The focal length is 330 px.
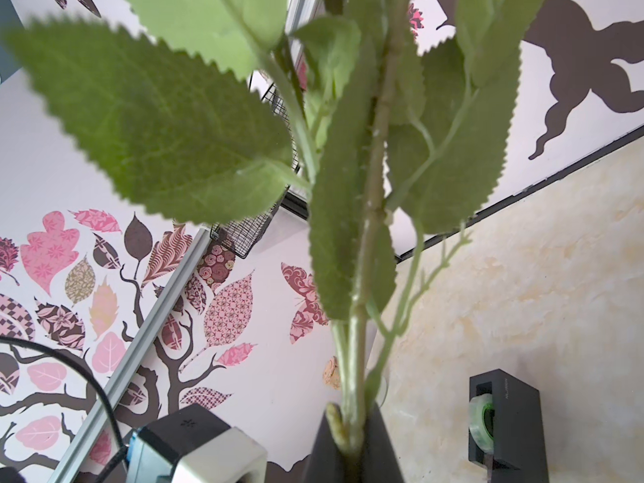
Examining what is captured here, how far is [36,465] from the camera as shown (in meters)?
0.602

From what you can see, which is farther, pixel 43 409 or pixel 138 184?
pixel 43 409

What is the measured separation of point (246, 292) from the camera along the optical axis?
782mm

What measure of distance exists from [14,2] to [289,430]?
0.980 m

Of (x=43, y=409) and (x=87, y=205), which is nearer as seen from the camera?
(x=43, y=409)

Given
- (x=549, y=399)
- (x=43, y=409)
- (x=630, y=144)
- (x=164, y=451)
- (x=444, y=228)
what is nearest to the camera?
(x=444, y=228)

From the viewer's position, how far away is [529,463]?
301 mm

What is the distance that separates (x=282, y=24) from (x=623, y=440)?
375 mm

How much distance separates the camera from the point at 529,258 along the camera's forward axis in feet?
1.469

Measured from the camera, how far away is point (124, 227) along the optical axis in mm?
738

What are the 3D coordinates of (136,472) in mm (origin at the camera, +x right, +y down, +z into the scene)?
(-73, 85, 143)

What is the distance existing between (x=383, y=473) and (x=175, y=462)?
0.099m

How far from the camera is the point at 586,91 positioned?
1.278ft

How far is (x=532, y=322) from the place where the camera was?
39.5 cm

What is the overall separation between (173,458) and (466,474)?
0.388 m

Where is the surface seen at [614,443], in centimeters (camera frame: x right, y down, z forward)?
(24.8, 15.9, 26.4)

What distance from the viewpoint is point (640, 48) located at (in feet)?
1.095

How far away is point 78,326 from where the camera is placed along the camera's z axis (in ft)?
2.197

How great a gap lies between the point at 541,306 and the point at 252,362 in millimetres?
572

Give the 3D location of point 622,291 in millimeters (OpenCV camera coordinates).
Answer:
(303, 47, 309)

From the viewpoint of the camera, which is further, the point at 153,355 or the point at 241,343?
the point at 241,343

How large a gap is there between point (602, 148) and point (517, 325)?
9.91 inches

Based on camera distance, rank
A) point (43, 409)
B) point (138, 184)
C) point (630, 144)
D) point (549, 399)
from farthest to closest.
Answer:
point (43, 409) → point (630, 144) → point (549, 399) → point (138, 184)
